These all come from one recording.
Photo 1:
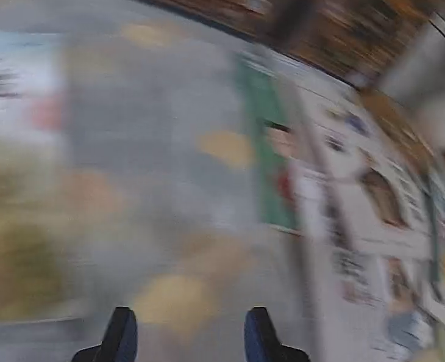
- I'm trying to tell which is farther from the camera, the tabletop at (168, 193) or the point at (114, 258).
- The tabletop at (168, 193)
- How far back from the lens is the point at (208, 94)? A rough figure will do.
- About 35cm
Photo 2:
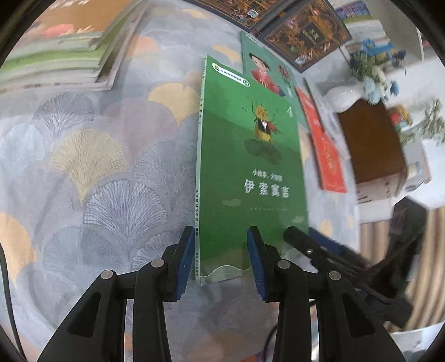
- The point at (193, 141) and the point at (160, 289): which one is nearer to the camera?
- The point at (160, 289)
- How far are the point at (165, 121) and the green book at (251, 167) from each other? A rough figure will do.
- About 9cm
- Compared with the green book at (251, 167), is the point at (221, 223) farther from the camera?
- No
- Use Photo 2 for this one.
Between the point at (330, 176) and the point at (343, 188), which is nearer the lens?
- The point at (330, 176)
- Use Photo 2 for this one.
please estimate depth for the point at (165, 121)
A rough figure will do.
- About 13cm
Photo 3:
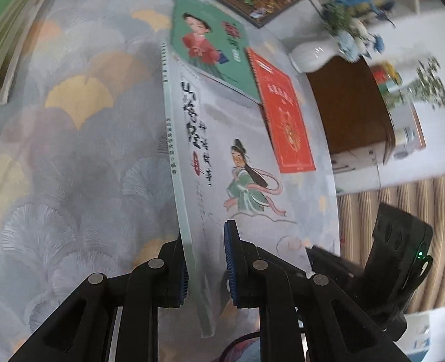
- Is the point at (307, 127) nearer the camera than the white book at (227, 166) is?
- No
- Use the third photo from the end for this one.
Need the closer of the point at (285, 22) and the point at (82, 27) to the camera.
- The point at (82, 27)
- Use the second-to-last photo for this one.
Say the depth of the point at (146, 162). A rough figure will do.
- About 11cm
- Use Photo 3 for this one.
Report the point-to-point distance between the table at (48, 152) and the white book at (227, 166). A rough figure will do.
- About 16cm
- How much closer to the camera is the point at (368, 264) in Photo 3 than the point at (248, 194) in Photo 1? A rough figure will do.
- 16cm
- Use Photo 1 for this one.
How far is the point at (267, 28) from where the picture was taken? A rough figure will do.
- About 44cm
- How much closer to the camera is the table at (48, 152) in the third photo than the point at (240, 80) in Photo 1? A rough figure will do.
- 29cm
